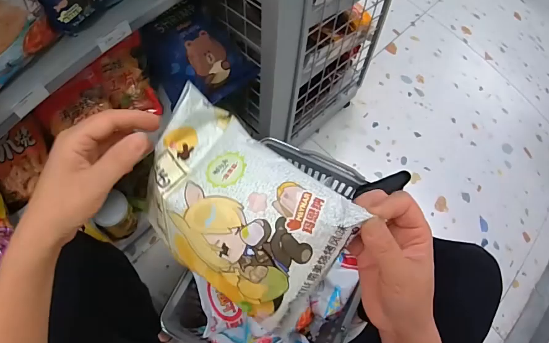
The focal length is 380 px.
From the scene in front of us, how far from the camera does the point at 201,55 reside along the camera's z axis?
0.617 meters

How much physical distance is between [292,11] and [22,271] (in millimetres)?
482

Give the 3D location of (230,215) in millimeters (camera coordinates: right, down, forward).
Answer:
(-35, 35, 306)

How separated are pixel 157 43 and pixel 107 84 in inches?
4.52

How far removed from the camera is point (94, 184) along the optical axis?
272mm

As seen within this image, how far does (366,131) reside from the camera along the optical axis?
1.144 m

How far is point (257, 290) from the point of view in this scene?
1.053 feet

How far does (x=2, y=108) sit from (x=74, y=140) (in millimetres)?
244

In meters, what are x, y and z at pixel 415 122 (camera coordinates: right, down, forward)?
(0.466, -0.159, 1.182)

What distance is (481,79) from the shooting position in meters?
1.340

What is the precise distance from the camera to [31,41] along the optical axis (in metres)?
0.407

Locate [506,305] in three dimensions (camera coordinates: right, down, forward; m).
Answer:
(0.754, 0.397, 0.987)

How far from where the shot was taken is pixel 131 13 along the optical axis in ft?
1.592

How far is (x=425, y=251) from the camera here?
0.987 ft

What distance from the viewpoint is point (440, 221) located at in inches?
41.41
